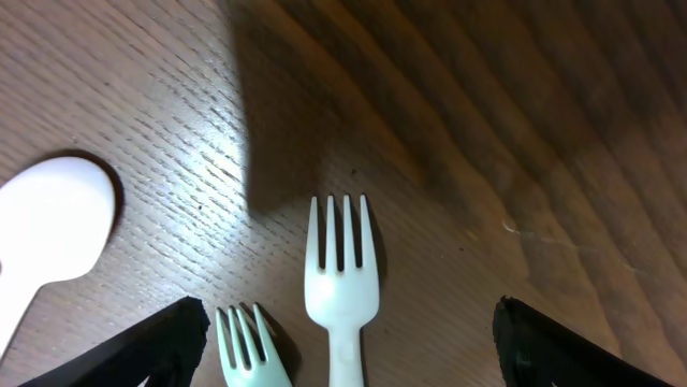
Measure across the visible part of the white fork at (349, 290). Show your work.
True size ≈ 2.6 cm
Edge pixels: (305, 290), (378, 290)
Apparent size = 378 − 305 = 73 px
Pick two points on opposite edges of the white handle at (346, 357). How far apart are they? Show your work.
True size ≈ 1.3 cm
Edge pixels: (330, 358), (360, 357)
Apparent size = √((360 − 330)² + (358 − 357)²) = 30 px
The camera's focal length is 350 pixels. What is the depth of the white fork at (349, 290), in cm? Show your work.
Distance = focal length × true size / apparent size = 350 × 2.6 / 73 = 12.5 cm
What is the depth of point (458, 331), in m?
0.145
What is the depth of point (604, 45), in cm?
9.3
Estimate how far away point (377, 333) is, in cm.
14.5
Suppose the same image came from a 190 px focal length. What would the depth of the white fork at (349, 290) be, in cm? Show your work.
Distance = focal length × true size / apparent size = 190 × 2.6 / 73 = 6.8 cm
